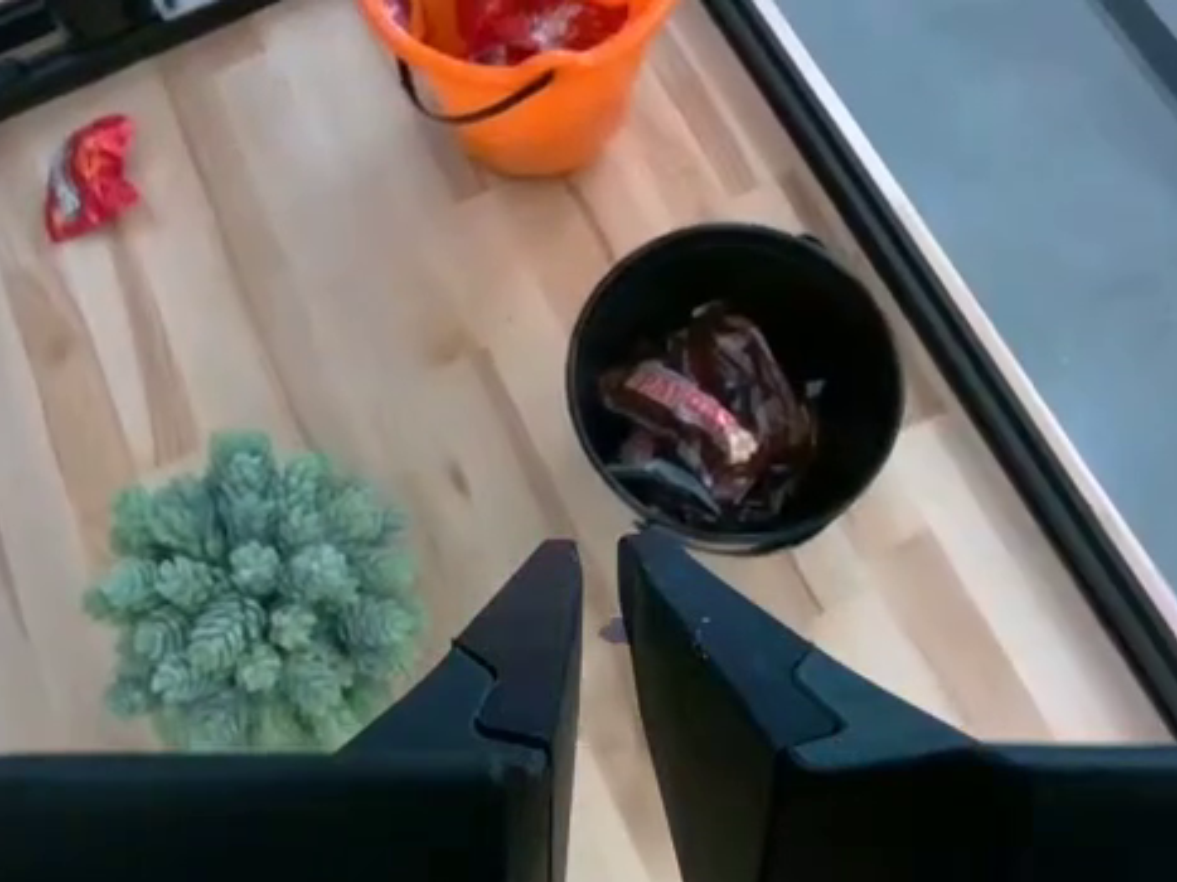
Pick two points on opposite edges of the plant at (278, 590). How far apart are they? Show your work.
Real size: about 14.2 cm
Opposite edges: (86, 595), (411, 587)
Size in the image = sqrt((411 - 86)^2 + (595 - 587)^2) = 325 px
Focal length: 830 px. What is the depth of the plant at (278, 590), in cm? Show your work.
Distance from the camera = focal length * real size / size in the image = 830 * 14.2 / 325 = 36.3 cm
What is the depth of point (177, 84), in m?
0.557
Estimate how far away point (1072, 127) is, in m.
1.432
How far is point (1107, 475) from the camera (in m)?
1.268
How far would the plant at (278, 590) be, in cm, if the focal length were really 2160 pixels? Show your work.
Distance from the camera = focal length * real size / size in the image = 2160 * 14.2 / 325 = 94.4 cm
